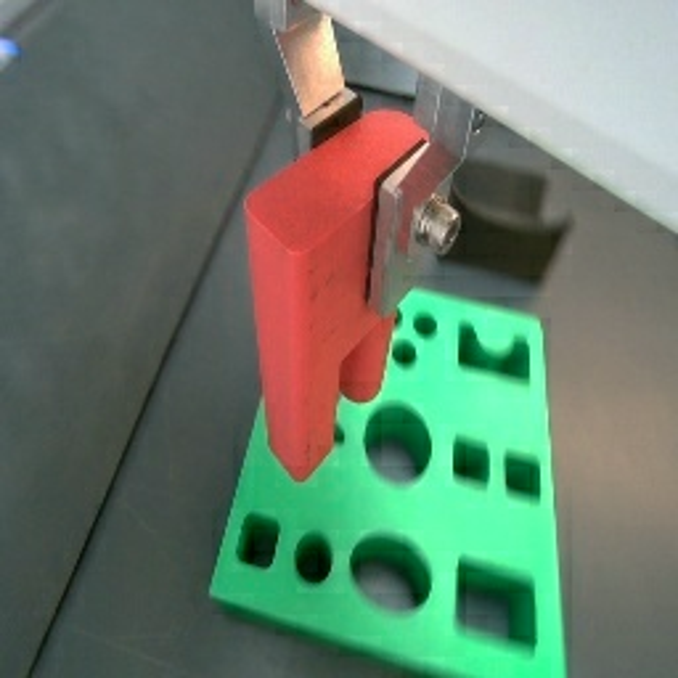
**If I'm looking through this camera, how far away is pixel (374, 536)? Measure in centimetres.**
29 cm

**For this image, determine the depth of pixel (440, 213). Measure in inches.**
4 in

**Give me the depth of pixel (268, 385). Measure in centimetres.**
15 cm

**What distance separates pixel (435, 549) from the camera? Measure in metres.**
0.29 m

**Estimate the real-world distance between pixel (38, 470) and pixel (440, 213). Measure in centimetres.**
33 cm

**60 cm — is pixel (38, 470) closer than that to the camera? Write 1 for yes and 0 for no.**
1

